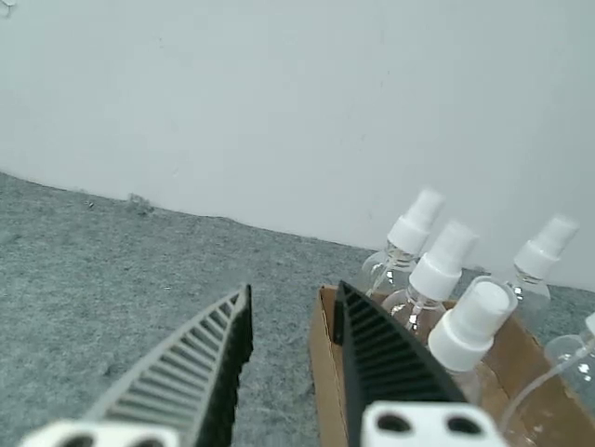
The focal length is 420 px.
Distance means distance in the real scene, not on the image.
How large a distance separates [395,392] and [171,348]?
4.9 centimetres

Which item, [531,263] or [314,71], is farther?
[314,71]

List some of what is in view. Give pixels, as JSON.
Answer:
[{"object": "box wall", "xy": [323, 373]}]

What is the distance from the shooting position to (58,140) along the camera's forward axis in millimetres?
424

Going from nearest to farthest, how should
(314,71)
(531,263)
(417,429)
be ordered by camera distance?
(417,429), (531,263), (314,71)

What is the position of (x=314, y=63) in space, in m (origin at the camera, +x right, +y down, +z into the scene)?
(0.022, -0.144, 0.385)

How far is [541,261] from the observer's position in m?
0.266

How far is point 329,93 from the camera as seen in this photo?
1.312 feet

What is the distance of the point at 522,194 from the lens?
0.446 metres

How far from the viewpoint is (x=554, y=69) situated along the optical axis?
1.229 feet

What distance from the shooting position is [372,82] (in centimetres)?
39.2

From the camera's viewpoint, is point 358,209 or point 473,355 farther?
point 358,209

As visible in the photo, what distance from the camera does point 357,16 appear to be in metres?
0.363

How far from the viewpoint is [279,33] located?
14.70 inches

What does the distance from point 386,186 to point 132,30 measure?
0.944 feet

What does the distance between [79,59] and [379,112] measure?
0.287 meters

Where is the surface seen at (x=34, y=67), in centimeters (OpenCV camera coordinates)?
(-24.2, -14.6, 40.0)

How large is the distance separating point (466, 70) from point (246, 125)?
0.209 metres
